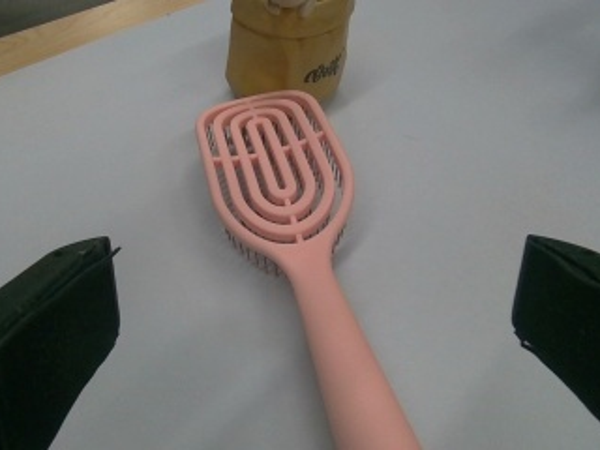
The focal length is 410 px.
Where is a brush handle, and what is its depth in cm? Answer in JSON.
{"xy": [370, 424], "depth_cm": 14.0}
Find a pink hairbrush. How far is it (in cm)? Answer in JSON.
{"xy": [276, 164], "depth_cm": 21.5}
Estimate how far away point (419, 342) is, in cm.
19.2
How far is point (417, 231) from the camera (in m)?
0.231
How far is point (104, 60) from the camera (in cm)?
32.2
